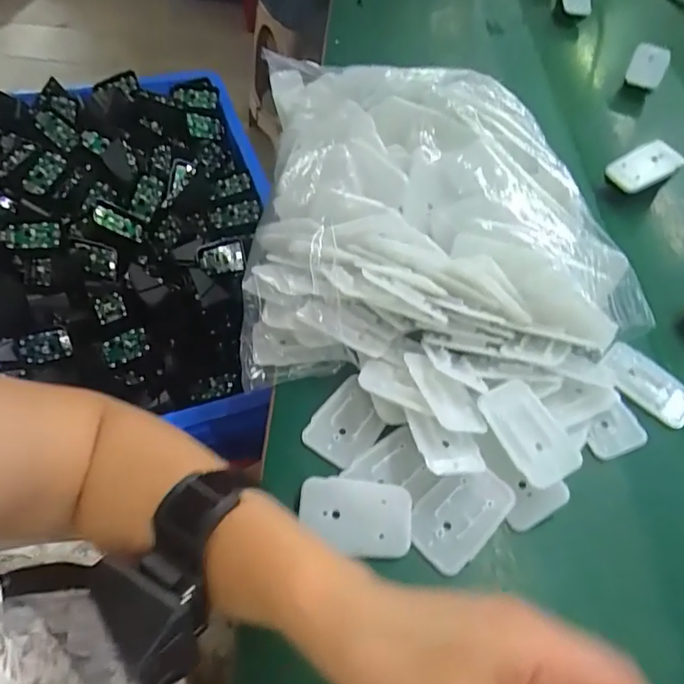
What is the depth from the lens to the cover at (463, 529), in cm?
32.4
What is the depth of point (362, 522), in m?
0.320
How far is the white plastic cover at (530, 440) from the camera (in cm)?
33.7
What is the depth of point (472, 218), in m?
0.379
